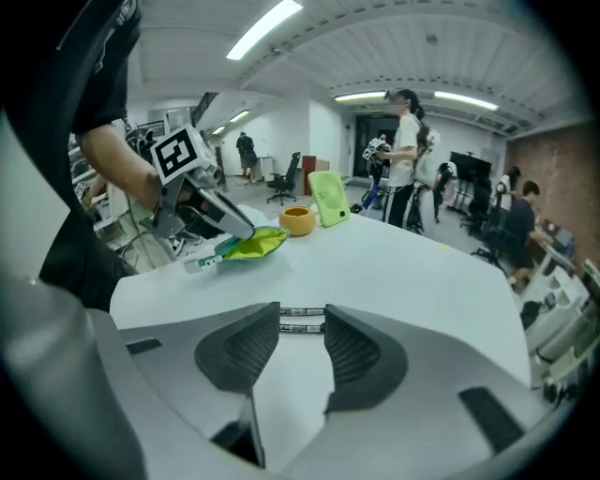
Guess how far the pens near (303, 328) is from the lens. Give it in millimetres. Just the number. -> 161
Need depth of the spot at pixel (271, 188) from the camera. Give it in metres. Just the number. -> 3.591
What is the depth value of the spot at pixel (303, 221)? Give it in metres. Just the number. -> 0.349
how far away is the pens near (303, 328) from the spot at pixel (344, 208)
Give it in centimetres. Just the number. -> 37.9
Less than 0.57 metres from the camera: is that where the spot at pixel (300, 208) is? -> yes
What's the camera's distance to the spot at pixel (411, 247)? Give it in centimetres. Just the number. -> 30.7
